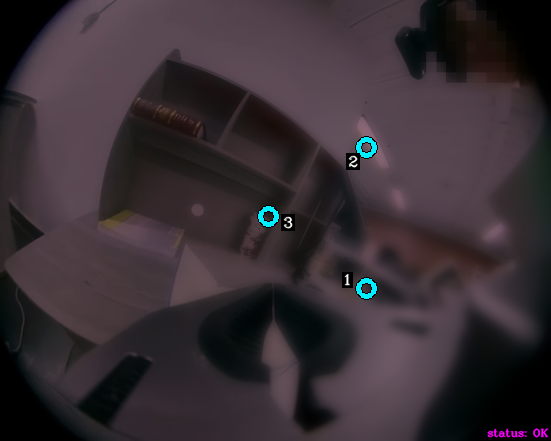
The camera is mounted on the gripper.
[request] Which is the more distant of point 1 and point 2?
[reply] point 1
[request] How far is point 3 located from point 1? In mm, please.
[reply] 3639
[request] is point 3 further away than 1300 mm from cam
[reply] Nope
